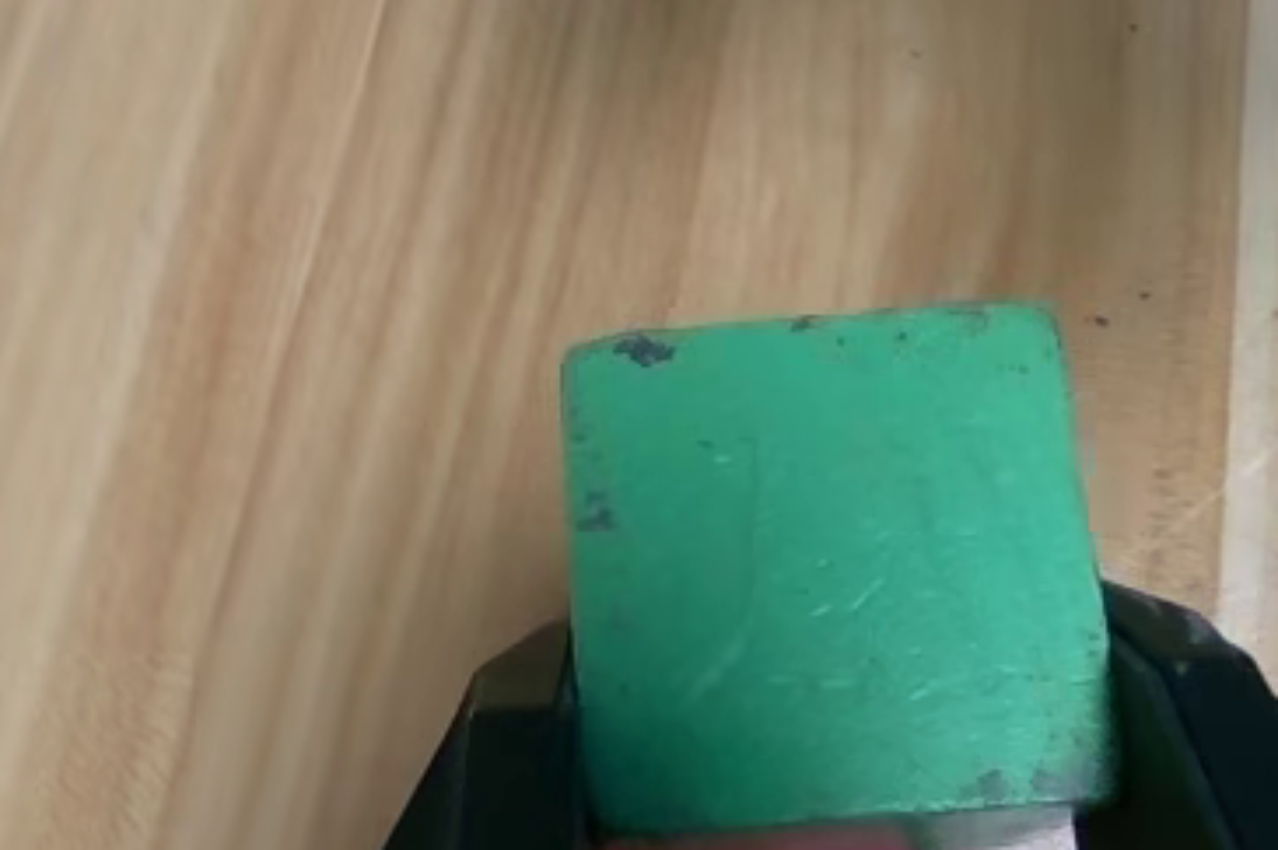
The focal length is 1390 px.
Edge to edge, how wide is the green block? Measure in cm.
~4.1 centimetres
Let me know the depth of the green block. Measure in cm.
~10.9 centimetres
